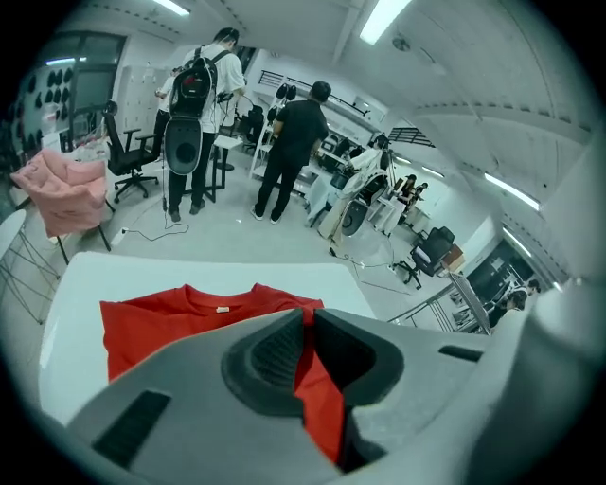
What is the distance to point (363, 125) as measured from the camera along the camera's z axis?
2.215 meters

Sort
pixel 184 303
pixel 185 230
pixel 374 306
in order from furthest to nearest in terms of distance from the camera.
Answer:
pixel 374 306 → pixel 185 230 → pixel 184 303

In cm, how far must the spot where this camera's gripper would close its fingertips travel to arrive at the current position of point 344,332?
3.7

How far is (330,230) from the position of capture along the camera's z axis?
6.676ft

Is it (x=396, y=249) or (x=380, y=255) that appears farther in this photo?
(x=396, y=249)

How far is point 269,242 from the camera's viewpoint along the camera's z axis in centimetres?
159.7

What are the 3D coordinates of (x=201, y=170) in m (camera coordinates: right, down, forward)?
(-0.964, -0.641, 1.079)

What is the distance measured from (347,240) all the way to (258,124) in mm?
3117

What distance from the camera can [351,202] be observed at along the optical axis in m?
1.687

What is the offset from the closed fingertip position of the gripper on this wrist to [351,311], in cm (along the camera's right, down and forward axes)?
(11.7, 14.1, 24.2)

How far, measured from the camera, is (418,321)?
5.081 feet

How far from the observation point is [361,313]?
0.359m

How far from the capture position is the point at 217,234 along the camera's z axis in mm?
1334

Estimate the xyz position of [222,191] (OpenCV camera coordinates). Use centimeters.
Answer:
(-123.0, -70.0, 188.7)

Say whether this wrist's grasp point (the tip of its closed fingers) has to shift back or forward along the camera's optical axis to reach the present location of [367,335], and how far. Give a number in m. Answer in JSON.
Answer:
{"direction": "back", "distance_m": 0.044}

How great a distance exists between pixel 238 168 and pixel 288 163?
79.08 inches

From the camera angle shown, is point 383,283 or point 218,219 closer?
point 218,219

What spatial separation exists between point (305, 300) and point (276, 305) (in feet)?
0.225

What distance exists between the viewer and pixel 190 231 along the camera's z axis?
3.913ft

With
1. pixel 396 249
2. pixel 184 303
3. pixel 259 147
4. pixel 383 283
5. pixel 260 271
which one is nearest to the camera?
pixel 184 303

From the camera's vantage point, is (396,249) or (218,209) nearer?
(218,209)

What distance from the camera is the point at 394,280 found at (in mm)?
2027

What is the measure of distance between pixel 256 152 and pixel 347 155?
166.1cm

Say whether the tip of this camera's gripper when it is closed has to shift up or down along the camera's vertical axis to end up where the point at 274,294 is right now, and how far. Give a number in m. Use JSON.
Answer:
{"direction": "down", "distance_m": 0.062}

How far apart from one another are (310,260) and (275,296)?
4.503ft

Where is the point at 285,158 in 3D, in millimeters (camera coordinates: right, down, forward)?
(-200, -817, 1333)

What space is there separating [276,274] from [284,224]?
1.637 meters
